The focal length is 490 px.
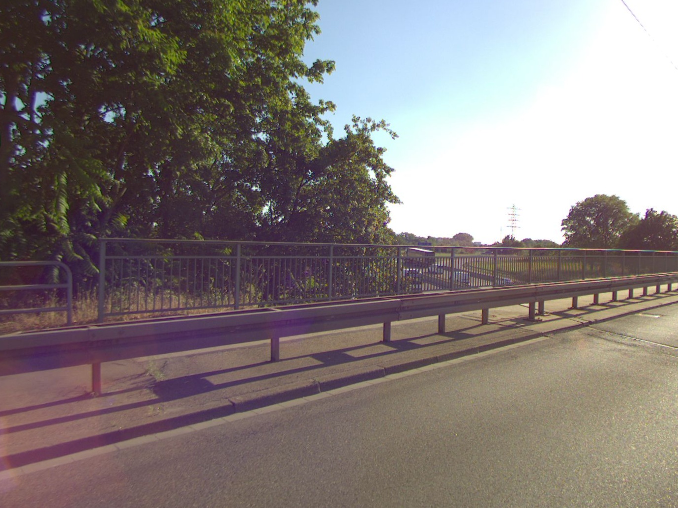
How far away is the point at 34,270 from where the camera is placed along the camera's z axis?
934 cm

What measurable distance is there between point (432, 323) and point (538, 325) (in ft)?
6.20

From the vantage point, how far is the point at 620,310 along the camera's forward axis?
36.1 feet

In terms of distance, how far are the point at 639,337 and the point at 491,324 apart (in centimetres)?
241

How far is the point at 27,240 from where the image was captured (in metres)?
8.77

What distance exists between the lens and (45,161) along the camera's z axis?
826 centimetres

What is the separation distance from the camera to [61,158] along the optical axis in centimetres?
811

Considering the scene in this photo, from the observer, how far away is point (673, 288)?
53.7ft

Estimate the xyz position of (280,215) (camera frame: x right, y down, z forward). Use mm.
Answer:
(-1976, -1248, 16281)

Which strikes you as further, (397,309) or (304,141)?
(304,141)

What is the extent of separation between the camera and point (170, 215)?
477 inches

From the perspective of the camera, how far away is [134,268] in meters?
9.84

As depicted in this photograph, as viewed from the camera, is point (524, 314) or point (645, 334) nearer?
point (645, 334)

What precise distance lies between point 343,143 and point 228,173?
3.66m

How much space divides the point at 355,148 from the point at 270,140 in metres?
2.77

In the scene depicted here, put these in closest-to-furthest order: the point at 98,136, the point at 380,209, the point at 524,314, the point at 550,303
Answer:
the point at 98,136
the point at 524,314
the point at 550,303
the point at 380,209

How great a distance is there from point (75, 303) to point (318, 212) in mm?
8782

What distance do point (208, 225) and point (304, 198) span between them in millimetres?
4739

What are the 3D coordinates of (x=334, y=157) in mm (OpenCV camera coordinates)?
(-149, -2961, 15528)

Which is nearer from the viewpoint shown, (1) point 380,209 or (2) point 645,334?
(2) point 645,334

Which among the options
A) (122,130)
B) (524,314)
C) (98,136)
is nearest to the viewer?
(98,136)

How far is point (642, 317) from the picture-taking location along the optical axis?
1041 centimetres

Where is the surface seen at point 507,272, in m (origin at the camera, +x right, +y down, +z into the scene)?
(5.51, 0.57, 15.95)
